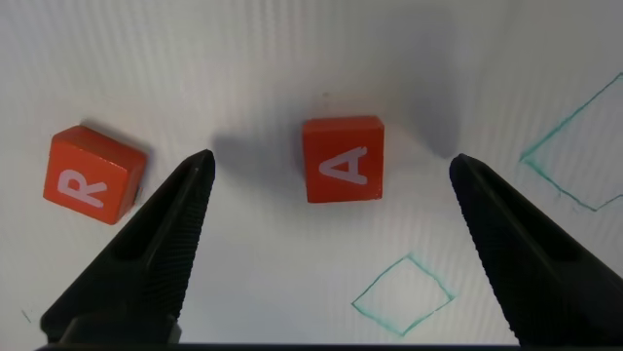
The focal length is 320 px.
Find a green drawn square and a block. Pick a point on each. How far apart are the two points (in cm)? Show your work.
Green drawn square: at (385, 323), depth ≈ 17.2 cm
Block: at (95, 167), depth ≈ 11.8 cm
Gap in the image plane ≈ 15.0 cm
Depth gap = 17.2 - 11.8 = 5.4 cm
Straight-line distance = √(gap in the image plane² + depth gap²) = √(15.0² + 5.4²) = 15.9 cm
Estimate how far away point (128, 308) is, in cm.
6.5
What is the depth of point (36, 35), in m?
0.11
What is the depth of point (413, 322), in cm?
17.1
